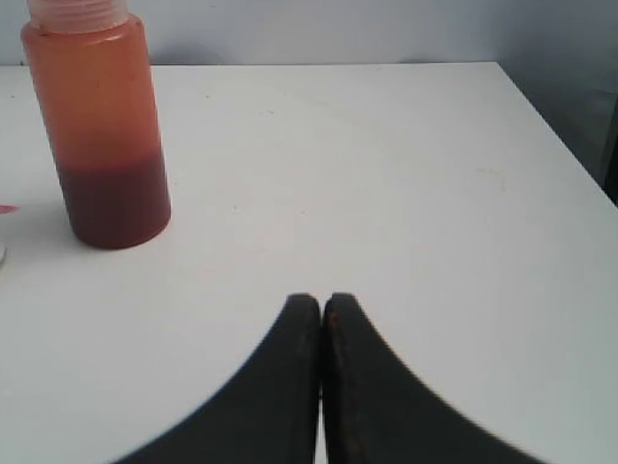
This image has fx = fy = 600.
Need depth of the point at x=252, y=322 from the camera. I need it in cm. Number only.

35.8

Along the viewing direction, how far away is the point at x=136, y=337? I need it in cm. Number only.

34.9

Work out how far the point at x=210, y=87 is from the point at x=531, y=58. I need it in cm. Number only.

38.0

